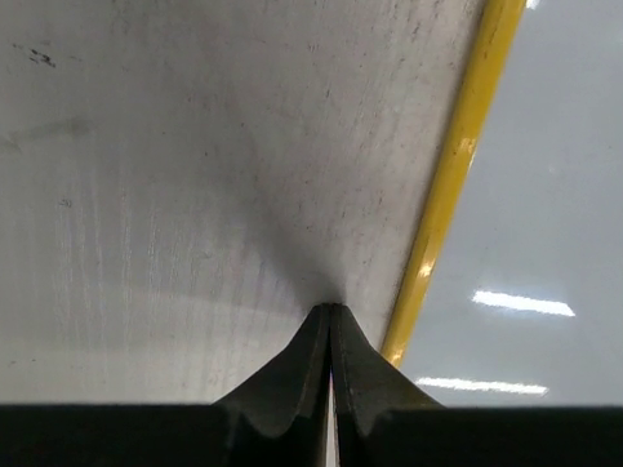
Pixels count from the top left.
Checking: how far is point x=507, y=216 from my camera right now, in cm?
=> That's 13.4 centimetres.
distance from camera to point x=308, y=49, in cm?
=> Approximately 10.3 centimetres.
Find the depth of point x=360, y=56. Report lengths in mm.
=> It's 105 millimetres away.
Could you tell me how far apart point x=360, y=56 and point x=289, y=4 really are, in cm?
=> My estimate is 1.7 centimetres.
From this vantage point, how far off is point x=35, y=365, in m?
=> It's about 0.152 metres away.
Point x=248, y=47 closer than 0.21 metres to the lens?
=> Yep
